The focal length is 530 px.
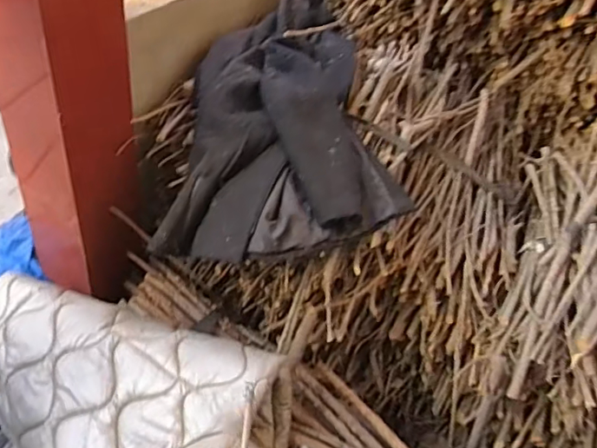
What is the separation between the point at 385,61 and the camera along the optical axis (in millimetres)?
1418

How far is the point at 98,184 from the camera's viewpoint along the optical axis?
118.4 cm

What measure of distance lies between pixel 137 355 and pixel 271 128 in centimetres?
53.8

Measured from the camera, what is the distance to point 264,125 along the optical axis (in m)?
1.134

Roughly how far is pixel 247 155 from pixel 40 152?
46.1 centimetres

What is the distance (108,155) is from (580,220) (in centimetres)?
107.3

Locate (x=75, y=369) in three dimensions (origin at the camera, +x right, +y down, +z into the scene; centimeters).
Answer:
(-44.3, 28.7, 102.3)

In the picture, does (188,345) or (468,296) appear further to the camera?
(468,296)

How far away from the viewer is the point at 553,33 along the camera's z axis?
153.8cm

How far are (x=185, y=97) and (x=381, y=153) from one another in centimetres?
50.7

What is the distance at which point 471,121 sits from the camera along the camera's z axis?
1.502m

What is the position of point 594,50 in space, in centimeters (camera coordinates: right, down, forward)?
(78.1, -46.2, 148.2)

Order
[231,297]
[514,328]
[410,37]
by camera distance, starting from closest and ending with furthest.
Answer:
[514,328], [231,297], [410,37]

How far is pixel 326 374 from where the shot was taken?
127.4 centimetres

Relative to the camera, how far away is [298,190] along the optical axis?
1081 mm

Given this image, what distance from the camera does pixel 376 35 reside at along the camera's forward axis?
172.1 cm

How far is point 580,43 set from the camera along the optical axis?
1484mm

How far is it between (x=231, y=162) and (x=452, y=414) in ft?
2.672

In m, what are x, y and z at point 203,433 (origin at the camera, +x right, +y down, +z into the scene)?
(-0.166, 0.360, 0.912)

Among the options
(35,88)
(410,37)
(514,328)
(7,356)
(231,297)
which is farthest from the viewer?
(410,37)

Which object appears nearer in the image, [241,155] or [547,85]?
[241,155]

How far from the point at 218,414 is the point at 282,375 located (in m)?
0.156

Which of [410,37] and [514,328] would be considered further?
[410,37]
